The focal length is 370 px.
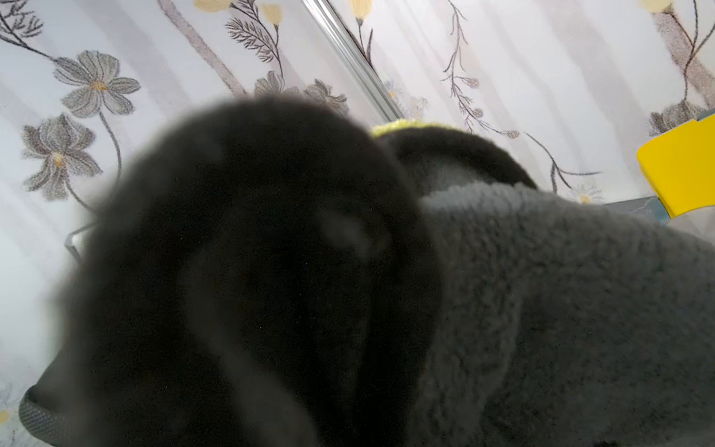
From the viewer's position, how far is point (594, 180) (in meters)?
0.653

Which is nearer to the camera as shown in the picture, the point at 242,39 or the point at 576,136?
the point at 576,136

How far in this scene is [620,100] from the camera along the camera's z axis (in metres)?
0.543

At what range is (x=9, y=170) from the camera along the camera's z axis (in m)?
0.584

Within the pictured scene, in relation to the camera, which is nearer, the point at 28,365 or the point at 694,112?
the point at 694,112

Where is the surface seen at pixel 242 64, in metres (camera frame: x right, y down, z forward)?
(-0.228, -0.303, 0.748)

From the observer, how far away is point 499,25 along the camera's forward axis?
0.606 metres

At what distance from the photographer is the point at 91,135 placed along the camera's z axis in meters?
0.632

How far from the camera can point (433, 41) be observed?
0.719m

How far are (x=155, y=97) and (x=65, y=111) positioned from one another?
126 millimetres

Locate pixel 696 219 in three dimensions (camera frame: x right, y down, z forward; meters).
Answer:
(0.211, -0.002, 0.210)

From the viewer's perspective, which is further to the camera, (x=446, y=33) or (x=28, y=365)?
(x=446, y=33)

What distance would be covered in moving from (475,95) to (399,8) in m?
0.231

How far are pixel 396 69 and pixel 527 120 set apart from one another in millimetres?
323

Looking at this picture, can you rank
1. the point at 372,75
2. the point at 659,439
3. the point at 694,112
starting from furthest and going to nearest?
1. the point at 372,75
2. the point at 694,112
3. the point at 659,439

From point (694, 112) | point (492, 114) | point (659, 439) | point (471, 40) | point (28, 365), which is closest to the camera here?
point (659, 439)

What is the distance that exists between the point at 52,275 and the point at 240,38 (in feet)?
1.612

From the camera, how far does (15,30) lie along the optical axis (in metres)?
0.592

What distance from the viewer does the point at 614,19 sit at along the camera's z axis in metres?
0.485

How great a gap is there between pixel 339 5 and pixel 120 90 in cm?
47.9

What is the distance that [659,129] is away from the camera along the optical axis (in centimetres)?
53.0

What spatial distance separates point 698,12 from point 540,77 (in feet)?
0.744

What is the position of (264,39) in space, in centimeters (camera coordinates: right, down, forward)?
(-19.3, -36.5, 77.2)
